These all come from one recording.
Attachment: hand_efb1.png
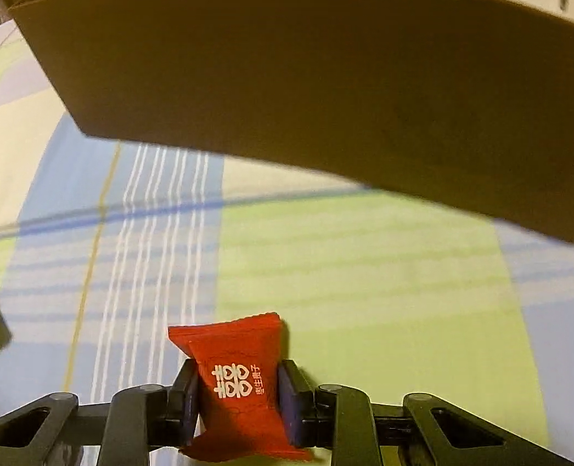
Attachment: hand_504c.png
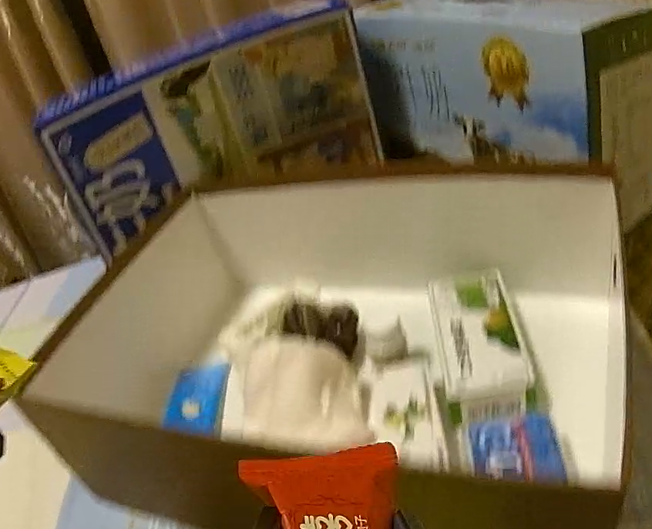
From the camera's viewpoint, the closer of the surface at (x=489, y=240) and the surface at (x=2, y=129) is the surface at (x=489, y=240).
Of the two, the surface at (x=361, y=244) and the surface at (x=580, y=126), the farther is the surface at (x=361, y=244).
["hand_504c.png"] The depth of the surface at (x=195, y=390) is 43.9 cm.
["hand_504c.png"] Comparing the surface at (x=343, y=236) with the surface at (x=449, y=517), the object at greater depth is the surface at (x=343, y=236).
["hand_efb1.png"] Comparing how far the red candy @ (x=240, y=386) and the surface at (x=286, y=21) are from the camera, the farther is the surface at (x=286, y=21).
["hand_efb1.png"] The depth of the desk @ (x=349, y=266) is 19.7 cm.
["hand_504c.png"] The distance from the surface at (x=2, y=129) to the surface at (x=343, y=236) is 148.4 cm.
